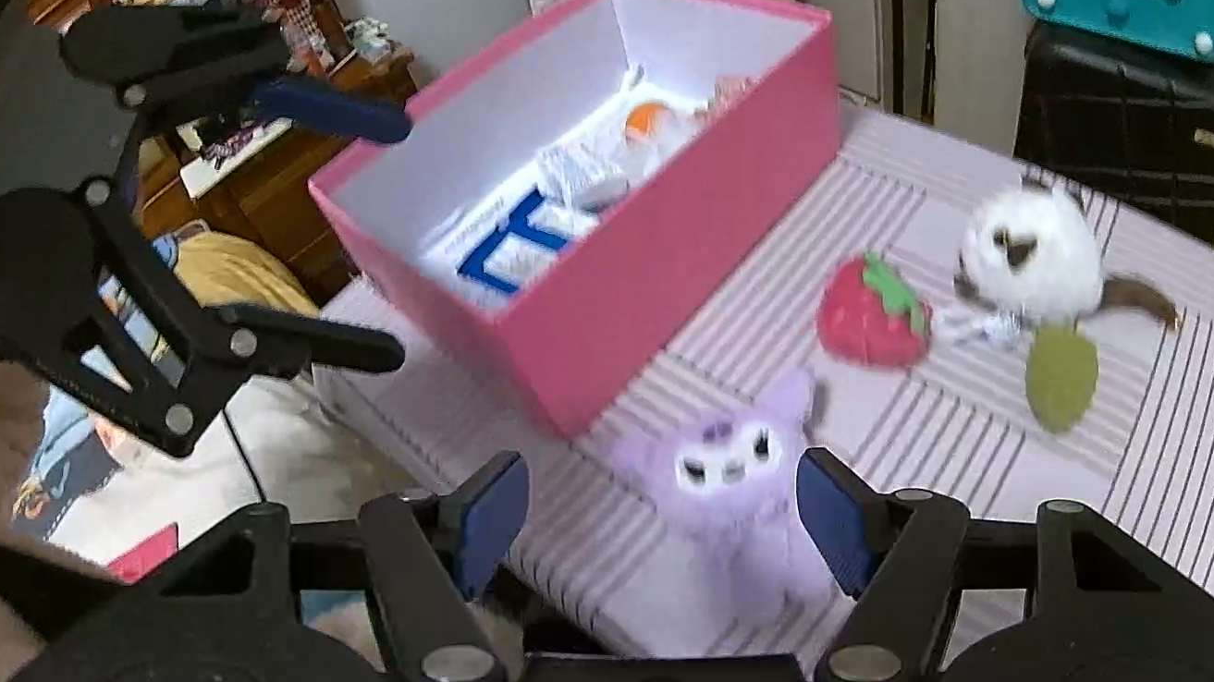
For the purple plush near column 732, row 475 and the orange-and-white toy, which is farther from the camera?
orange-and-white toy
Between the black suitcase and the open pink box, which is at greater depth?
black suitcase
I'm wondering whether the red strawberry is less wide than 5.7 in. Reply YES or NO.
YES
